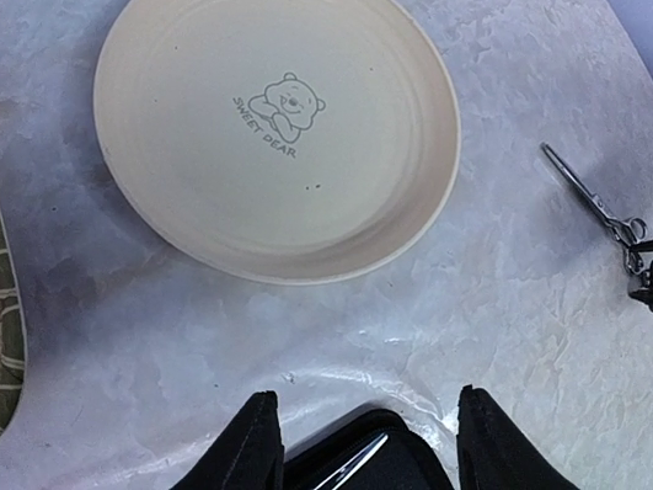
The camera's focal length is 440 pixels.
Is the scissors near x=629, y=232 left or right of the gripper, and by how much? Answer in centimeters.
right: 24.0 cm
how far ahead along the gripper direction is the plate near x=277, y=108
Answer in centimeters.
16.6 cm
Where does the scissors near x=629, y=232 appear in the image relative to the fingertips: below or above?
above
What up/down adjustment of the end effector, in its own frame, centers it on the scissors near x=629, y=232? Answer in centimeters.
down: 9.4 cm
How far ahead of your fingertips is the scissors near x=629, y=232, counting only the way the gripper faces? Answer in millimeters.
230 mm
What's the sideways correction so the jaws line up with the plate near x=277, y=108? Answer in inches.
left: 1.9 in
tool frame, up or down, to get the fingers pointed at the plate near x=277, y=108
up
